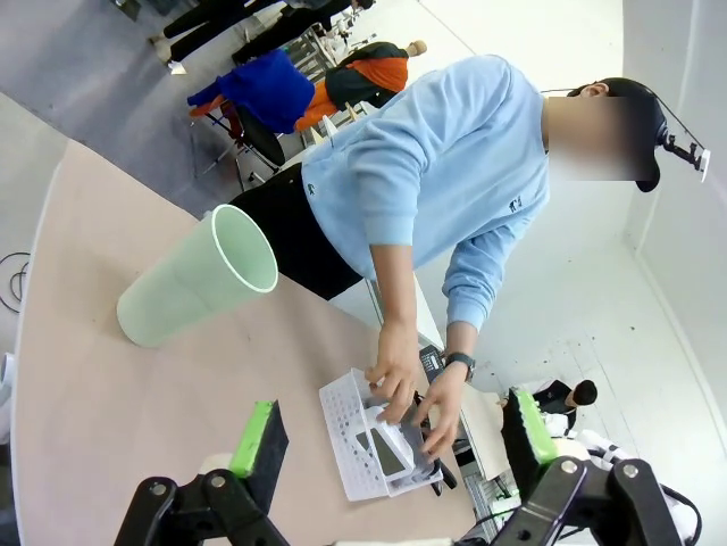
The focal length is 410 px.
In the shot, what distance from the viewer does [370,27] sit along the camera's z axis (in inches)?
158.07

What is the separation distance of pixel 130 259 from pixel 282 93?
2242mm

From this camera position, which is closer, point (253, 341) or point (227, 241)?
point (227, 241)

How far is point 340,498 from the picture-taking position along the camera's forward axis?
56.6 centimetres

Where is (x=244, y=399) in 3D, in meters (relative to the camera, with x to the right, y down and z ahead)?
(-0.160, 0.134, 0.489)

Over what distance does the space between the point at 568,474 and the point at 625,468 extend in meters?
0.02

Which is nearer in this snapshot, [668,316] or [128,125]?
[128,125]

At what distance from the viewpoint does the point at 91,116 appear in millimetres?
1487

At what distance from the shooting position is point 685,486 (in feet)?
7.92

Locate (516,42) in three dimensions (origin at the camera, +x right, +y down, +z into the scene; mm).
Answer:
(1277, -2216, 3013)

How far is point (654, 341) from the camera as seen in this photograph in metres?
2.99

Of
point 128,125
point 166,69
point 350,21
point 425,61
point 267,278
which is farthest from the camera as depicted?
point 350,21

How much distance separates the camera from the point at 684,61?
1.72 meters

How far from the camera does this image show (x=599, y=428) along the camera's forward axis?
117.25 inches

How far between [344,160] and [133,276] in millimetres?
479

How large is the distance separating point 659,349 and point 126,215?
3.81 m

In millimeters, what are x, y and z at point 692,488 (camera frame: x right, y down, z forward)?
(2658, 1617, 2378)

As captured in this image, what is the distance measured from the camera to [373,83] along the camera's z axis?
10.273 feet

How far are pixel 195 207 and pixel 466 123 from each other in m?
1.76

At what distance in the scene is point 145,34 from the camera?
85.55 inches

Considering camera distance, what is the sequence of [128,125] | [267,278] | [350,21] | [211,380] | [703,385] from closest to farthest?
[267,278] < [211,380] < [128,125] < [703,385] < [350,21]

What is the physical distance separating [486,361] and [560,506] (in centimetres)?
380.2

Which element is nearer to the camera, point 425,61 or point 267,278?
point 267,278
